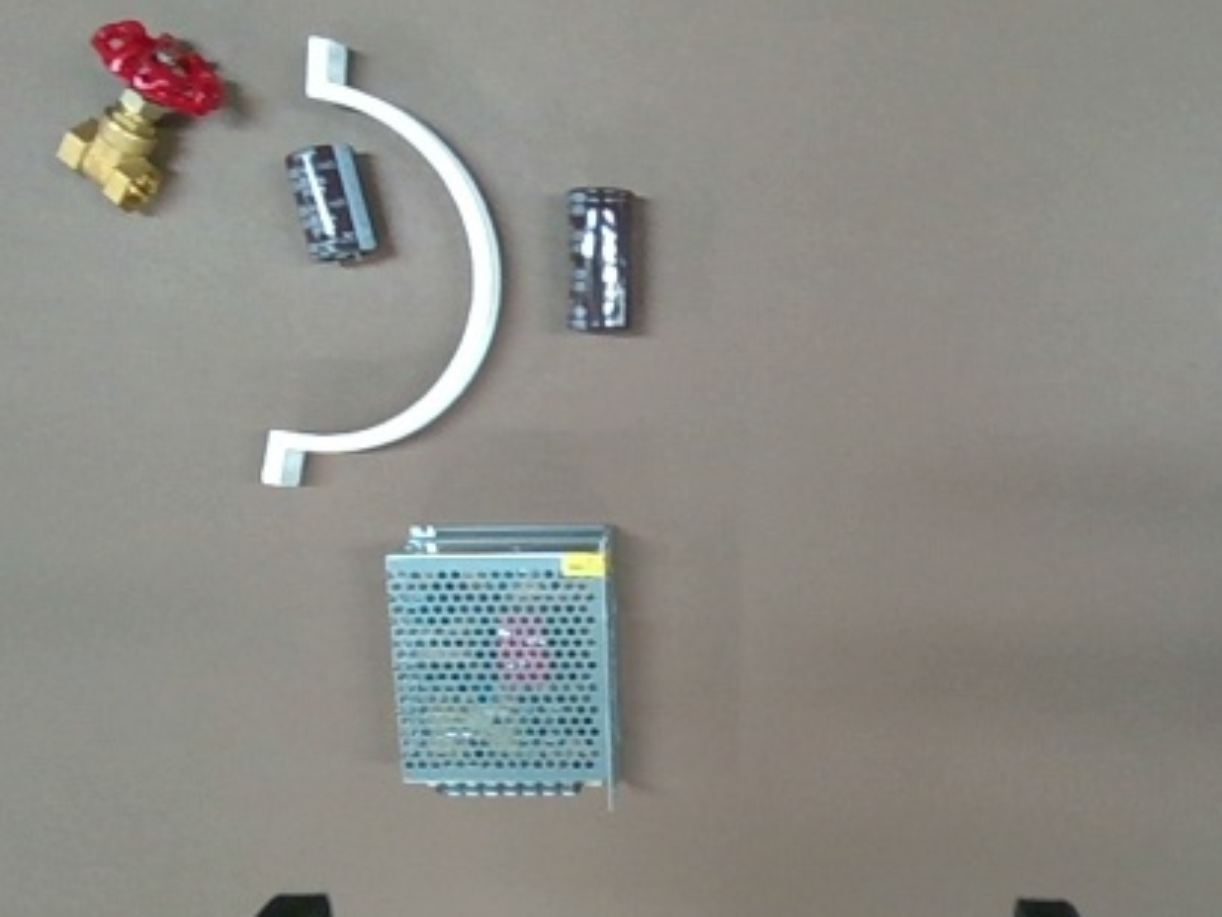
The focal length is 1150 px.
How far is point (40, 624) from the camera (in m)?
0.560
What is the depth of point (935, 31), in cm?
50.8
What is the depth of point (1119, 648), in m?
0.558
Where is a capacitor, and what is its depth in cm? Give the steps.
Position in the image: (330, 194)
Endpoints: (317, 148), (346, 260)
Size in the image = √((346 - 317)² + (260 - 148)²) = 116 px
Real size ≈ 4.9 cm
Distance = focal length × real size / size in the image = 1150 × 4.9 / 116 = 48.6 cm
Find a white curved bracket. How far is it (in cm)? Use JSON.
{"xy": [292, 446], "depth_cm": 52.0}
